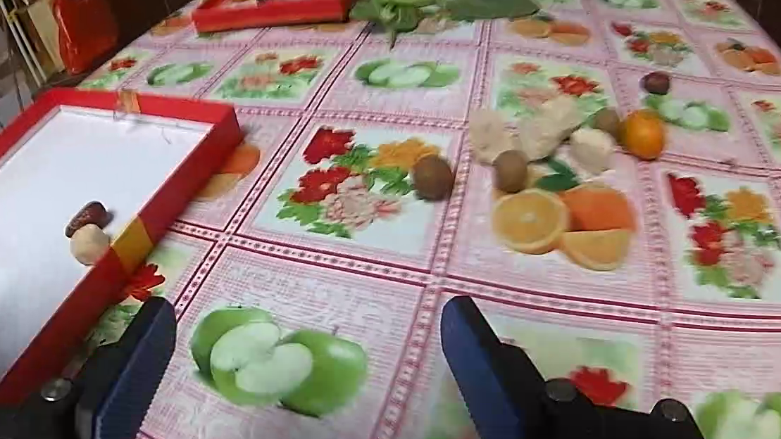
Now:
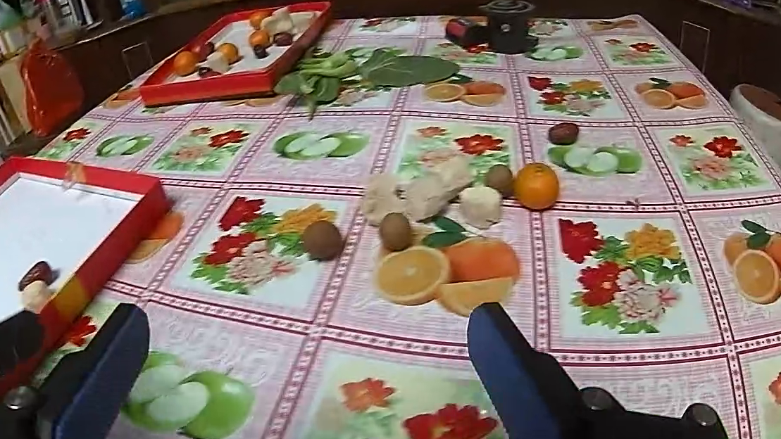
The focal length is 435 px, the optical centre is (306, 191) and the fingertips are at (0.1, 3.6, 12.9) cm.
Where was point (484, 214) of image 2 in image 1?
[596, 159]
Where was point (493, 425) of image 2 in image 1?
[624, 390]
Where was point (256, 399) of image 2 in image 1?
[372, 363]
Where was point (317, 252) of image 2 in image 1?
[426, 191]
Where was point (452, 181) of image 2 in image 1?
[565, 121]
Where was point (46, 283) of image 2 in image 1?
[99, 227]
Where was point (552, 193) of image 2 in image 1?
[659, 143]
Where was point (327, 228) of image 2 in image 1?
[436, 163]
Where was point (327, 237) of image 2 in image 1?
[436, 173]
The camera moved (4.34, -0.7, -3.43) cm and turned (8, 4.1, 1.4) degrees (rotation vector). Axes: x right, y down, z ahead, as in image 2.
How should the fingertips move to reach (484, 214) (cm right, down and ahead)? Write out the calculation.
In image 1: (596, 159)
Lens distortion: too large to triangulate
Estimated depth ~ 26.3 cm
Right of the camera ~ 11.5 cm
Down from the camera ~ 1.5 cm
From the fingertips = (right, down, depth) - fingertips = (11.5, 1.5, 26.3) - (0.1, 3.6, 12.9) = (11.4, -2.1, 13.4) cm
Between the fingers? no
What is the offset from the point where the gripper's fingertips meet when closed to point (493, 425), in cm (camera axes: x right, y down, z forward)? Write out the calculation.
In image 1: (624, 390)
Lens distortion: too large to triangulate
Estimated depth ~ 16.4 cm
Right of the camera ~ 8.6 cm
Down from the camera ~ 10.7 cm
From the fingertips = (right, down, depth) - fingertips = (8.6, 10.7, 16.4) - (0.1, 3.6, 12.9) = (8.5, 7.1, 3.5) cm
Between the fingers? no
